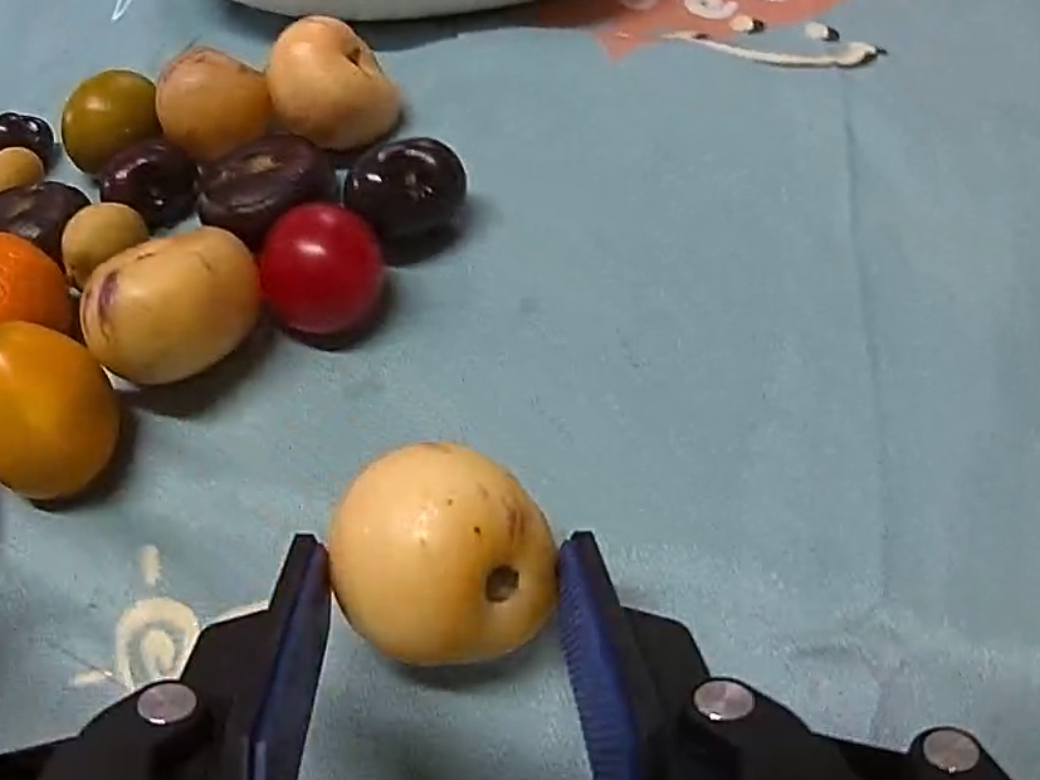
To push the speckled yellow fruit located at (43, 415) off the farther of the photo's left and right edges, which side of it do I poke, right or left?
Left.

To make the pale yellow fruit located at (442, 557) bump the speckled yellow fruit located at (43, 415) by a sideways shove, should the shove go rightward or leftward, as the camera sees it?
Leftward.

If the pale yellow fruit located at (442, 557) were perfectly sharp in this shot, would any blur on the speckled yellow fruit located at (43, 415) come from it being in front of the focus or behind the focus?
Behind the focus.

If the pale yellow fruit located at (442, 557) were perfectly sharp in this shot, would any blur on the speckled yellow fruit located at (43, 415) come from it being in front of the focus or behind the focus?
Behind the focus.

